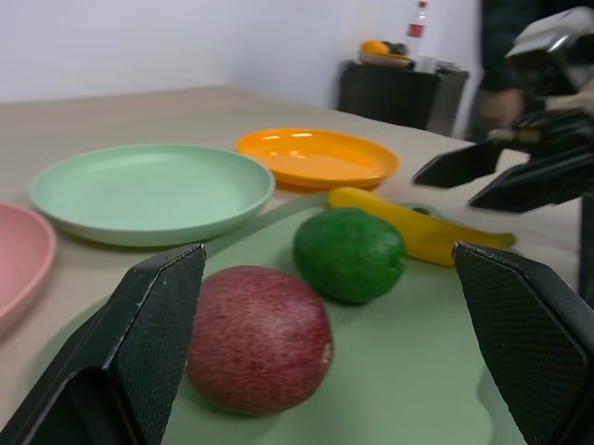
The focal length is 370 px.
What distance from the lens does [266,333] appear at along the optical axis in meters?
0.13

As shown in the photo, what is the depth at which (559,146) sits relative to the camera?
0.23m

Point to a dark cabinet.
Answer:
(399,93)

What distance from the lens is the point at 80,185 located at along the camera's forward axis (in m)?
0.32

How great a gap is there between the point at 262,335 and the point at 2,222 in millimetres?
219

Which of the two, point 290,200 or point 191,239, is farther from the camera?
point 290,200

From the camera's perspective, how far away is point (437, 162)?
282mm

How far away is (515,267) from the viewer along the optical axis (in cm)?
7.5

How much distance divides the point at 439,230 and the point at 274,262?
11.9cm

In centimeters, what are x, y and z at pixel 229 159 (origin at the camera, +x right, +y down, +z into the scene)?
(-6.9, -6.7, 37.8)

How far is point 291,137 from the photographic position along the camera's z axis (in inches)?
18.81

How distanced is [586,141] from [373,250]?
0.485ft

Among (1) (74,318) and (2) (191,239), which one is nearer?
(1) (74,318)

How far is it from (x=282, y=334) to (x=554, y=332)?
3.33 inches

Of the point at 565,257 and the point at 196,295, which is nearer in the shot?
the point at 196,295

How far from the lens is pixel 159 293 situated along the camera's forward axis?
7.2cm

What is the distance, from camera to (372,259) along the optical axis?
0.19m

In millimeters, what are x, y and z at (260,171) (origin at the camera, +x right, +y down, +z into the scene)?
(-35, -51, 346)
